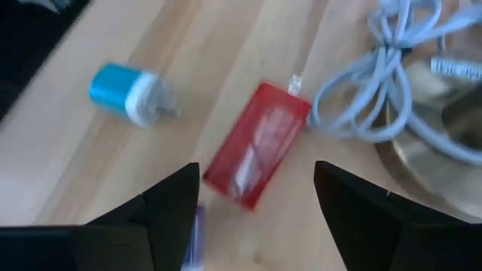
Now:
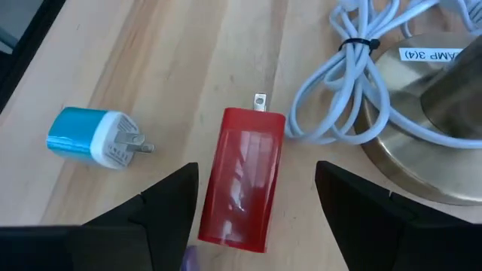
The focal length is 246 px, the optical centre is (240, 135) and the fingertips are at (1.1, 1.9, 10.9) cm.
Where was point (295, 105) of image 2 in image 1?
[319, 96]
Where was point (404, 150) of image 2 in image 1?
[420, 159]
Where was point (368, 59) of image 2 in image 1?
[399, 62]
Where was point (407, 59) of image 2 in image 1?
[436, 71]
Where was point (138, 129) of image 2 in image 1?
[169, 93]
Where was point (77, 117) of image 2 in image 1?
[116, 75]
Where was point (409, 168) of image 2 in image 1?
[420, 176]
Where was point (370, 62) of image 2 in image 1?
[399, 66]
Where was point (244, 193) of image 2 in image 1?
[250, 166]
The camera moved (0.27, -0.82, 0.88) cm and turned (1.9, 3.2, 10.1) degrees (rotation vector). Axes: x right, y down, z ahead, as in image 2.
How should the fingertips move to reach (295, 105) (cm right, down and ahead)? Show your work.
In image 1: (319, 96)
Lens distortion: small
Without the rotation = (319, 96) rotated by (-1.9, -3.2, -10.1) degrees = (297, 93)
Disparity in y = 93 - 105 = -12 px
Pixels from centre = 93 - 135 = -42 px
Depth = (focal length * move down - pixels from centre * move ahead) / disparity = (246 * (-0.82) - (-42) * 0.88) / (-12) = (-201.72 - (-36.96)) / (-12) = -164.76 / (-12) = 13.7 cm
Right of the camera = (x - centre x) * depth / focal length = (295 - 240) * 13.7 / 246 = 3.1 cm
Down from the camera = (y - centre y) * depth / focal length = (105 - 135) * 13.7 / 246 = -1.7 cm
From the fingertips = (right, down, depth) - fingertips = (3.1, -1.7, 13.7) - (1.1, 1.9, 10.9) = (2.0, -3.6, 2.8) cm
If I closed now, would that point be between the fingertips? no
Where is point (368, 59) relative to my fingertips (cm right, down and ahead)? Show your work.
In image 1: (399, 62)
Lens distortion: small
Without the rotation = (399, 62) rotated by (-1.9, -3.2, -10.1) degrees = (365, 49)
Disparity in y = 49 - 59 = -10 px
Pixels from centre = 49 - 135 = -86 px
Depth = (focal length * move down - pixels from centre * move ahead) / disparity = (246 * (-0.82) - (-86) * 0.88) / (-10) = (-201.72 - (-75.68)) / (-10) = -126.04 / (-10) = 12.6 cm
Right of the camera = (x - centre x) * depth / focal length = (368 - 240) * 12.6 / 246 = 6.6 cm
Down from the camera = (y - centre y) * depth / focal length = (59 - 135) * 12.6 / 246 = -3.9 cm
From the fingertips = (right, down, depth) - fingertips = (6.6, -3.9, 12.6) - (1.1, 1.9, 10.9) = (5.5, -5.8, 1.7) cm
If I closed now, would that point be between the fingertips? no
